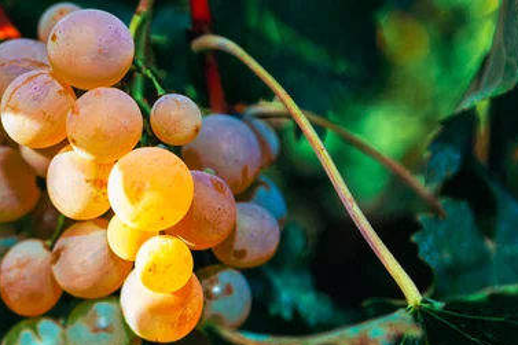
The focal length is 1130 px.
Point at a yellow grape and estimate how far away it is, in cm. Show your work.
Location: (91, 48)
Endpoints: (48, 46), (132, 52)
Span in pixels = √((132 - 48)² + (52 - 46)²) = 84 px
Actual span ≈ 1.6 cm
Depth = focal length · actual span / span in pixels = 1130 · 1.6 / 84 = 21.5 cm
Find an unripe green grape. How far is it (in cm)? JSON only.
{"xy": [100, 336], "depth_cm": 23.3}
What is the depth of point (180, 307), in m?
0.219
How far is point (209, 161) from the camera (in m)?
0.234
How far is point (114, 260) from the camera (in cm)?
22.9
